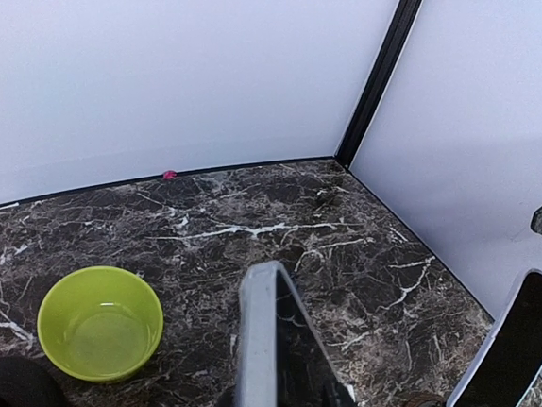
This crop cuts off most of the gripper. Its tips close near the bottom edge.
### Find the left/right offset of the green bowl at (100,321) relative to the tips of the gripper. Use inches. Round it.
7 in to the left

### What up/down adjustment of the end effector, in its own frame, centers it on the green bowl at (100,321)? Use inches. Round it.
4 in down

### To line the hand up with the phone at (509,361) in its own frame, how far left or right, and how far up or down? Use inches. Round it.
8 in to the right, 4 in down

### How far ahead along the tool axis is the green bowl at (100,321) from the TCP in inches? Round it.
approx. 6 in

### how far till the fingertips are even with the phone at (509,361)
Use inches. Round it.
approx. 3 in

